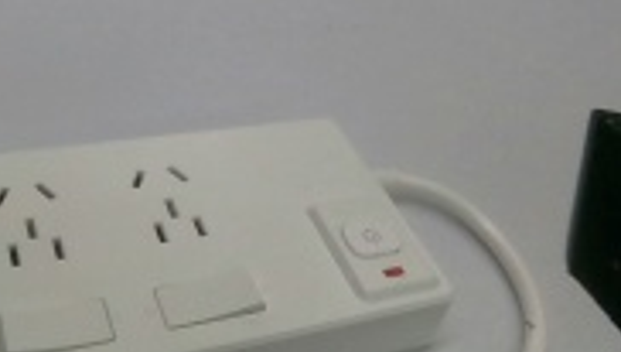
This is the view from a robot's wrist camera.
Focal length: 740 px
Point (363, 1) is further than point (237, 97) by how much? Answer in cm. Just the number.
9.1
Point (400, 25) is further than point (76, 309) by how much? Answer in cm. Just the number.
20.6
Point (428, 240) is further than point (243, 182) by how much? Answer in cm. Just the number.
3.9
